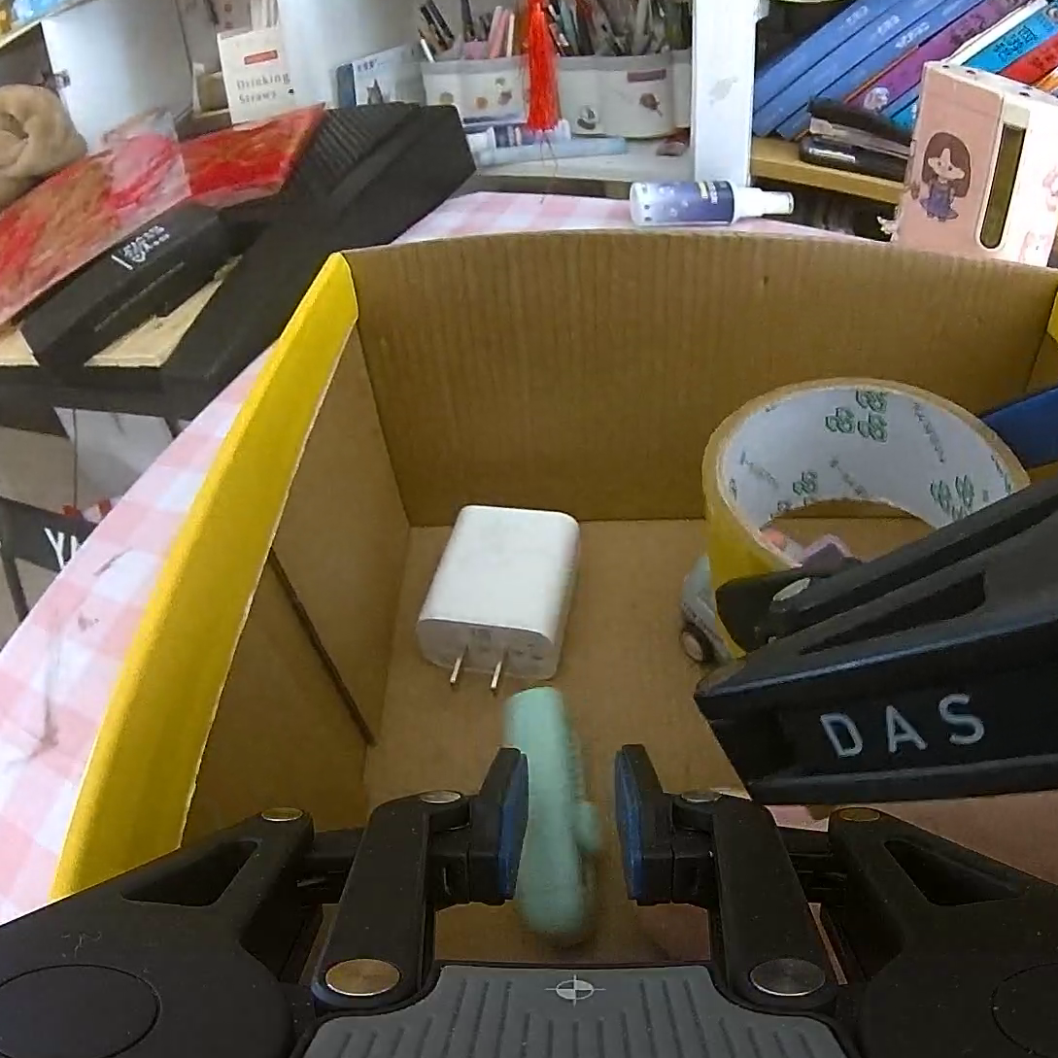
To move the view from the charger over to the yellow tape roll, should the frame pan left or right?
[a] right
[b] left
a

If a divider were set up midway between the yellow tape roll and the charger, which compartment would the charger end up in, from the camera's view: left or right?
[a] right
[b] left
b

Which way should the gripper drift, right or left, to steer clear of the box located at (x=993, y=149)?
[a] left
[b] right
a

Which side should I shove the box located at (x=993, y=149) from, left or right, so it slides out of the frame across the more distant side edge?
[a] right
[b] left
a

